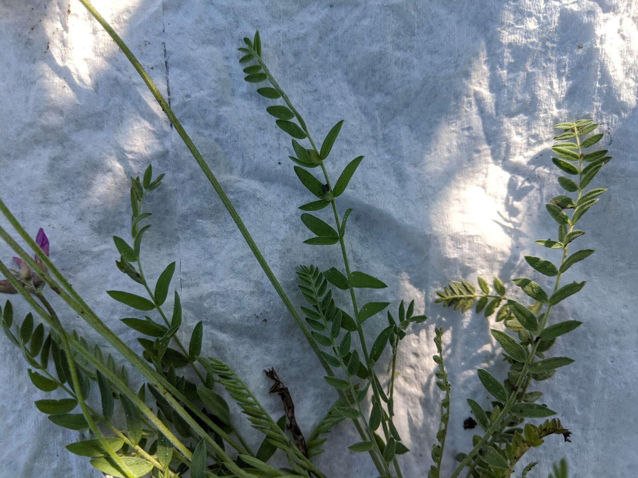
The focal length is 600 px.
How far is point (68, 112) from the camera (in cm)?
26.2
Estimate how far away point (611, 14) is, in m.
0.258
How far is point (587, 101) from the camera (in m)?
0.261
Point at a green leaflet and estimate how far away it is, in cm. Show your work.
Location: (94, 447)
Edges: (67, 449), (123, 443)
Apparent size = √((123 - 67)² + (449 - 443)²) = 56 px
Physical size ≈ 1.8 cm
Distance = focal length × physical size / apparent size = 600 × 1.8 / 56 = 19.3 cm
